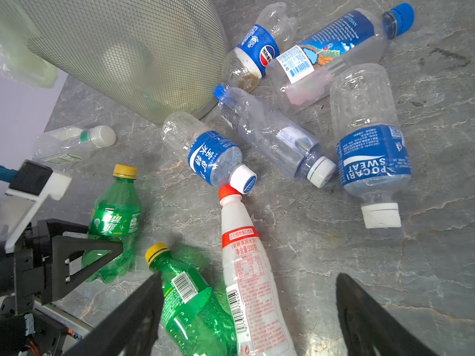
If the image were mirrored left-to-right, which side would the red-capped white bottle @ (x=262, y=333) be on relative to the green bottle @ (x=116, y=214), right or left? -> Left
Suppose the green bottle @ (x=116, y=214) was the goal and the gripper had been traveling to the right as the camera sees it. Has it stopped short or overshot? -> Overshot
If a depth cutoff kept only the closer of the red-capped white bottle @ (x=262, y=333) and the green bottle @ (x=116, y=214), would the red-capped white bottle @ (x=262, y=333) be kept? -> Yes
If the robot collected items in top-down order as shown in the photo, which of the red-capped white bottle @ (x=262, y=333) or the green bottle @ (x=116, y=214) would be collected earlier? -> The green bottle
